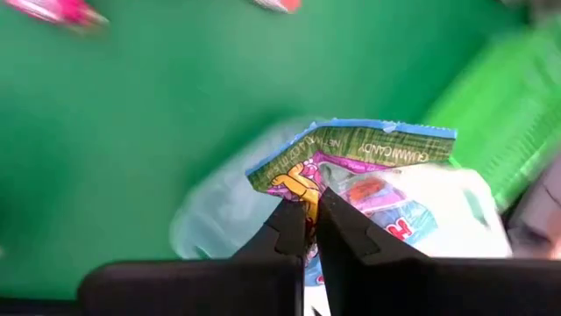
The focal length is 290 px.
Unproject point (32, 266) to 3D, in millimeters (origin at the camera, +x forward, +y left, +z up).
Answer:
(241, 210, -92)

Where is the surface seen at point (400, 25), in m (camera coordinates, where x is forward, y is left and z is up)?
(0.268, -0.114, 0.125)

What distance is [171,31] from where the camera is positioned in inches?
8.57

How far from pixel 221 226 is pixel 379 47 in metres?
0.227

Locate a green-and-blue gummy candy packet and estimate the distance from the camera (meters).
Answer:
[368,149], 0.102 meters

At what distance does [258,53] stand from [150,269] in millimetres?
229

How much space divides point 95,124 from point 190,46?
3.80 inches

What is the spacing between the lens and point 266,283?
34 millimetres

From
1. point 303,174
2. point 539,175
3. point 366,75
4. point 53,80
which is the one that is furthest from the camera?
point 539,175

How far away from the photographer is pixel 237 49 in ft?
0.771

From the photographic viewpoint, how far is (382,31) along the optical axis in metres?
0.265

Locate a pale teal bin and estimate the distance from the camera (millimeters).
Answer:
(220, 220), 272 millimeters

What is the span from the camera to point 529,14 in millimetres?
302

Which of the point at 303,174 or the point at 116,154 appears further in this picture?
the point at 116,154

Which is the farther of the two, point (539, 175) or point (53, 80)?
point (539, 175)

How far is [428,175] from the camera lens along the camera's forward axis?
0.853ft

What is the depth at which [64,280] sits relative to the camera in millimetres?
251

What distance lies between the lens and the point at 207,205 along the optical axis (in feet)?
0.869

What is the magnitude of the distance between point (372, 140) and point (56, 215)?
0.261m

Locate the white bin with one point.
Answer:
[456, 211]
